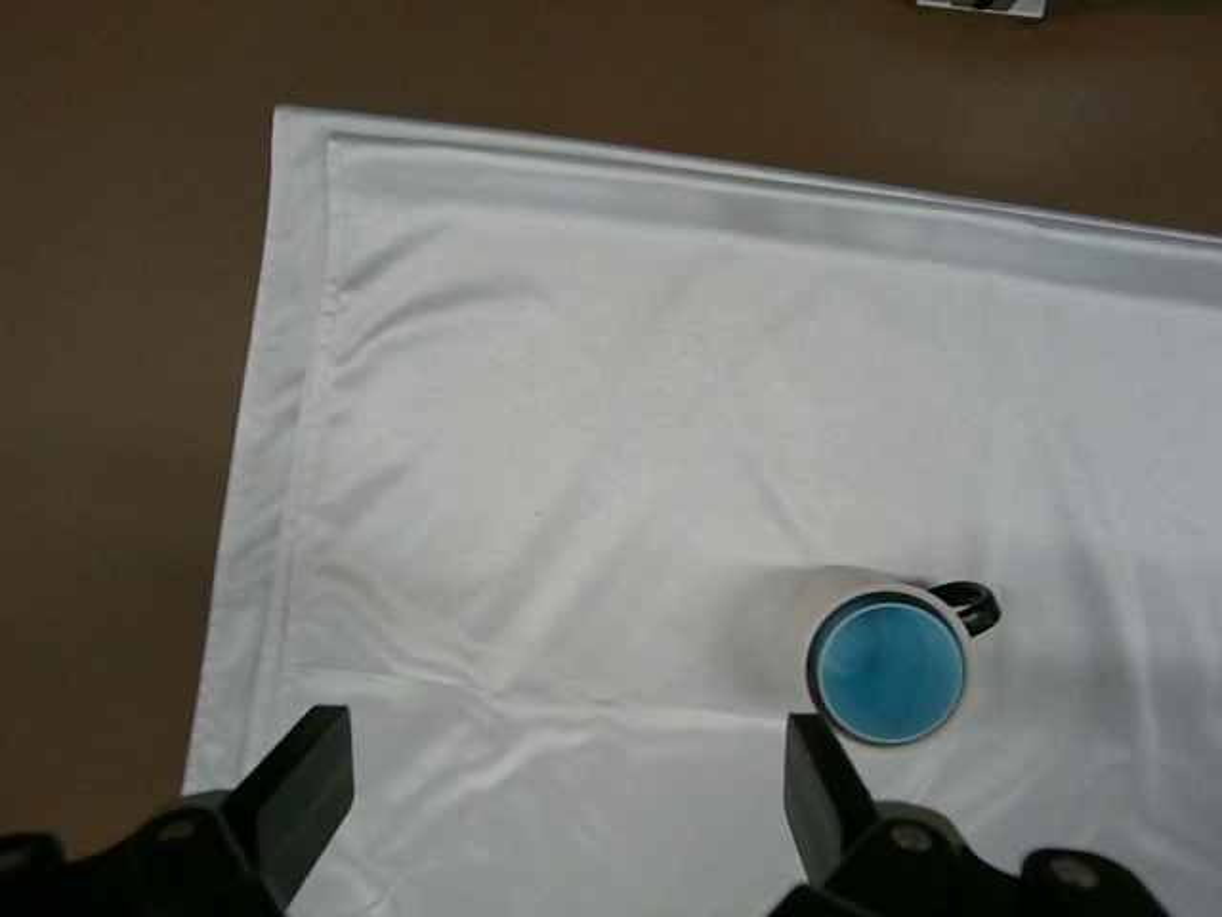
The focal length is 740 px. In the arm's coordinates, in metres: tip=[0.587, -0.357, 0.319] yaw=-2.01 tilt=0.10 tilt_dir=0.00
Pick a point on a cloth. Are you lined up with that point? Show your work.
Cloth: at (575, 392)
Going straight down, the gripper lands at: (623, 561)
Error right in the picture ≈ -0.030 m
Error up in the picture ≈ 0.110 m
Picture right, in the arm's axes = (cos(yaw), sin(yaw)) = (cos(-2.01), sin(-2.01)) = (-0.425, -0.905)
Picture up, in the arm's axes = (-sin(yaw), cos(yaw)) = (0.905, -0.425)
Move = error right · picture right + error up · picture up = -0.030 · (-0.425, -0.905) + 0.110 · (0.905, -0.425) = (0.112, -0.020) m
New position = tip + move = (0.587, -0.357) + (0.112, -0.020) = (0.699, -0.377) m
Distance to move = √(0.112² + (-0.020)²) = 0.114 m
Lined up (within 0.02 m)? 0.114 ≥ 0.02, so no
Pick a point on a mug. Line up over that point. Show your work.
Mug: at (881, 644)
Going straight down, the gripper lands at: (623, 561)
Error right in the picture ≈ 0.146 m
Error up in the picture ≈ -0.040 m
Picture right, in the arm's axes = (cos(yaw), sin(yaw)) = (cos(-2.01), sin(-2.01)) = (-0.425, -0.905)
Picture up, in the arm's axes = (-sin(yaw), cos(yaw)) = (0.905, -0.425)
Move = error right · picture right + error up · picture up = 0.146 · (-0.425, -0.905) + (-0.040) · (0.905, -0.425) = (-0.098, -0.115) m
New position = tip + move = (0.587, -0.357) + (-0.098, -0.115) = (0.489, -0.472) m
Distance to move = √((-0.098)² + (-0.115)²) = 0.151 m
Lined up already (within 0.02 m)? 0.151 ≥ 0.02, so no
